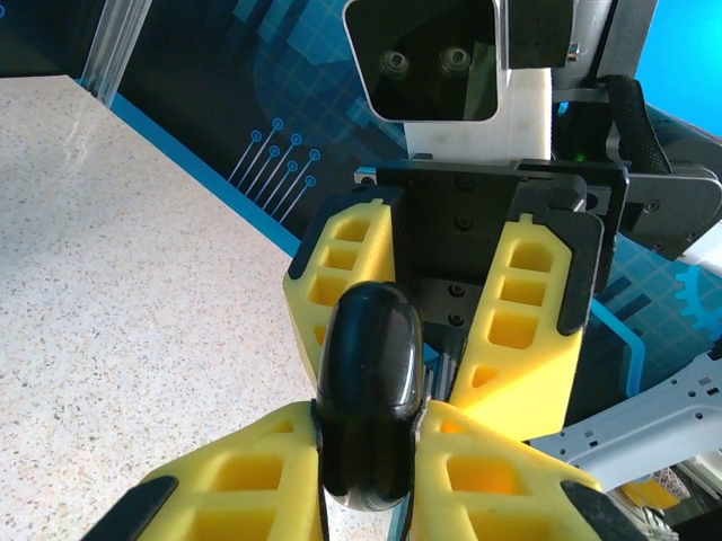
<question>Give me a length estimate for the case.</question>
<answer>4.4 centimetres</answer>
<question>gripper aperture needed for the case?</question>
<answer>2.0 centimetres</answer>
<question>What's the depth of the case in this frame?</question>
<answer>7.8 centimetres</answer>
